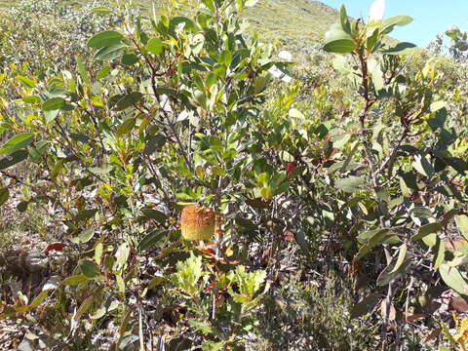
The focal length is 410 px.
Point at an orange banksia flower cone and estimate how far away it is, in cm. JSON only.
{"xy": [197, 222], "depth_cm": 96.4}
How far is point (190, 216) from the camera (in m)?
0.97
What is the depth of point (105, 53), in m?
0.99
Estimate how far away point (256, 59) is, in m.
1.18
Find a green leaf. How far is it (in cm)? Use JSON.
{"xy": [401, 49], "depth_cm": 89.2}
